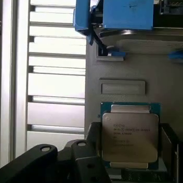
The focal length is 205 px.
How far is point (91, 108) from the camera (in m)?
0.263
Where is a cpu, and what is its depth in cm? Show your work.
Location: (129, 133)
Edge pixels: (129, 167), (130, 103)
Size in pixels = √((130 - 129)² + (167 - 103)²) = 64 px
Real size ≈ 4.5 cm
Depth = focal length × real size / size in pixels = 205 × 4.5 / 64 = 14.4 cm
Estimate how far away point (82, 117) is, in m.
0.271
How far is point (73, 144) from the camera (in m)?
0.110
